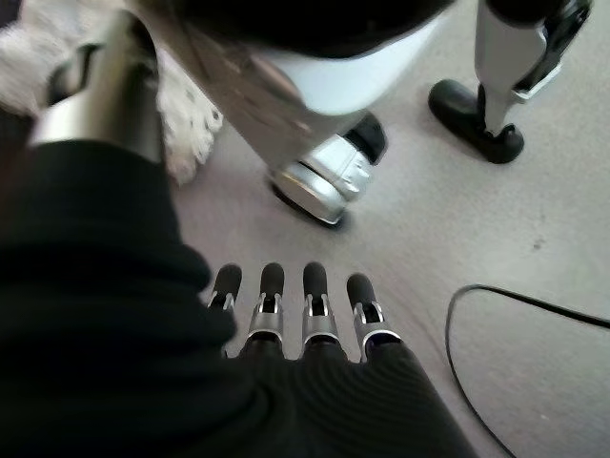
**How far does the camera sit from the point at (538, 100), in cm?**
51.1 centimetres

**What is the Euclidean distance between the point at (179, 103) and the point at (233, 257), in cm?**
32.5 centimetres

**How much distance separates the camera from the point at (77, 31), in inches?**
17.1 inches

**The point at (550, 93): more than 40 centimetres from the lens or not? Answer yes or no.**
Yes

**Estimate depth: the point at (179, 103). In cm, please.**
59.0 centimetres

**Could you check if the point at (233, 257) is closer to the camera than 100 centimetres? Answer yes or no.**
Yes

